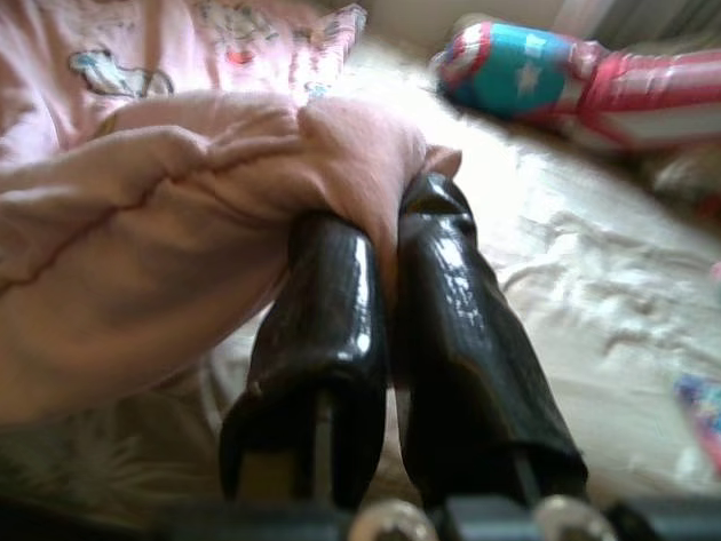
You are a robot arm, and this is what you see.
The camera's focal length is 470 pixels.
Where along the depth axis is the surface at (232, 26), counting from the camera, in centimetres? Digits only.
106.1
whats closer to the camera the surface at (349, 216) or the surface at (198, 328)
surface at (349, 216)
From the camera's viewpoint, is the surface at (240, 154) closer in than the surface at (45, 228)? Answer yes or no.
yes
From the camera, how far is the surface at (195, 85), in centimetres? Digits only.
78.3
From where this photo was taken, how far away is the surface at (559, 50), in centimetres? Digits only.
106.5
